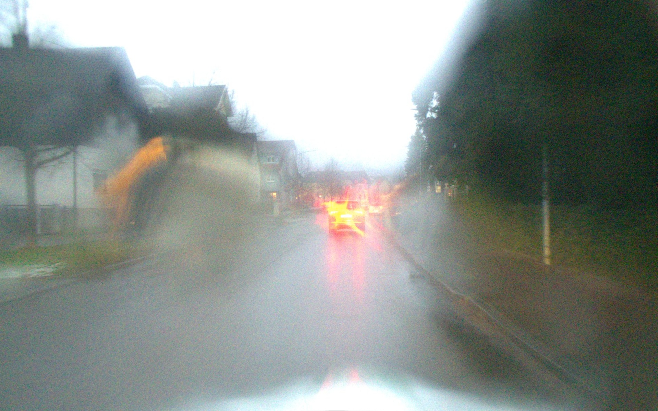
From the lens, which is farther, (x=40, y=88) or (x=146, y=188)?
(x=146, y=188)

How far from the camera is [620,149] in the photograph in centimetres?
845

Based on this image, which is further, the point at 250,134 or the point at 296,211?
the point at 296,211

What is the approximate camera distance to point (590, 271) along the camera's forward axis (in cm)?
985

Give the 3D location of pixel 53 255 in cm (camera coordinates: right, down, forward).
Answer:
(-698, 127, 1376)

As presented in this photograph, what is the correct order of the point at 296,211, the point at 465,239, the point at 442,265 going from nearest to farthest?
the point at 442,265 < the point at 465,239 < the point at 296,211

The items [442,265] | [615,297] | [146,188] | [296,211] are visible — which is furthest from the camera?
[296,211]

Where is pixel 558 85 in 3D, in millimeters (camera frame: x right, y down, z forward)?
(3092, -1538, 7642)

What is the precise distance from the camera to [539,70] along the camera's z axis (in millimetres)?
8032

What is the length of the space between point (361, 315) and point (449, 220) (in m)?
16.1

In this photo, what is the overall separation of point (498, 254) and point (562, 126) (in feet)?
24.8

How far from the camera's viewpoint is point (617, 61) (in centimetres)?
679

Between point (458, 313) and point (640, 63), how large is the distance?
3.72 m

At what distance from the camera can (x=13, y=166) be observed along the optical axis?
99.9ft

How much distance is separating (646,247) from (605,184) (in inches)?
52.6

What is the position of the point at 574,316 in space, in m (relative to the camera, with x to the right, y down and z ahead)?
(2.96, 1.35, 6.83)

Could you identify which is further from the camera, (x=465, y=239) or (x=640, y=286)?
(x=465, y=239)

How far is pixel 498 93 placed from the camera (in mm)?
13503

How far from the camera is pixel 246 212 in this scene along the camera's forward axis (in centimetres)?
5900

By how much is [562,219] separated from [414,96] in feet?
29.3

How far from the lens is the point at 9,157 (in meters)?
30.4

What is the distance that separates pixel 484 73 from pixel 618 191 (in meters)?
6.37

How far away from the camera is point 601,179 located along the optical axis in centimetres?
914
